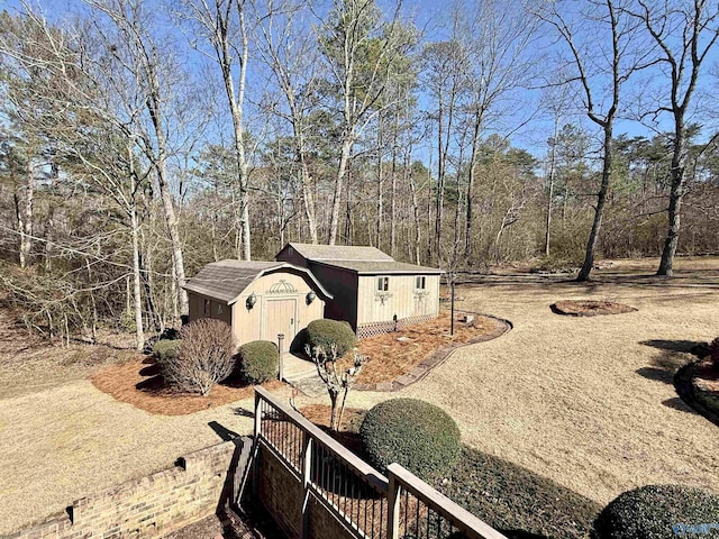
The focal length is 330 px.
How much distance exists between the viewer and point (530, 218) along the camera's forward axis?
26.7 metres

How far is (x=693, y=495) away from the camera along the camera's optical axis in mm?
2691

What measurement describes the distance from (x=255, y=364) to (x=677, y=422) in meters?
8.56

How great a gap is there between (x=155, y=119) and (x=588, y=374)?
16.4 m

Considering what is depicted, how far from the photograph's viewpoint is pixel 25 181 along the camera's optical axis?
51.6ft

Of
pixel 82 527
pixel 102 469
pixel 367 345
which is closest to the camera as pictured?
pixel 82 527

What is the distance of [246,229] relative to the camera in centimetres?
1438

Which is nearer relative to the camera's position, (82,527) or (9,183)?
(82,527)

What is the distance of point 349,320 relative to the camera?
11.9 metres

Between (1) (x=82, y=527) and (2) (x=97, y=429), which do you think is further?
(2) (x=97, y=429)

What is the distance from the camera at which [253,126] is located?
16156mm

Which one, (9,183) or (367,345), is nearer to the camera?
(367,345)

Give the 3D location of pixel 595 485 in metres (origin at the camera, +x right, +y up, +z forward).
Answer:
(3.25, -2.97, 4.59)

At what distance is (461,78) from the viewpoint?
832 inches

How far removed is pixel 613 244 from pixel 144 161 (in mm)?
30100

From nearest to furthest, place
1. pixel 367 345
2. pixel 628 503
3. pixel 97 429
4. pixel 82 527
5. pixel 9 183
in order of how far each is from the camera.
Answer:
pixel 628 503
pixel 82 527
pixel 97 429
pixel 367 345
pixel 9 183

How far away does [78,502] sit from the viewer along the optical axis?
4.32 meters

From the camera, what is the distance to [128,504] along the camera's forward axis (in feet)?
15.5

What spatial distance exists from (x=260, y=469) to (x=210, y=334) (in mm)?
3711

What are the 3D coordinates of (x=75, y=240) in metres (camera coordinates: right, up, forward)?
(-10.14, 1.02, 11.95)

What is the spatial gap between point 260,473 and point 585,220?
87.7ft

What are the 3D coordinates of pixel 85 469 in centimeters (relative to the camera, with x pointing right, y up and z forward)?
(-443, -325, 541)

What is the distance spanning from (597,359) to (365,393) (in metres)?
6.03
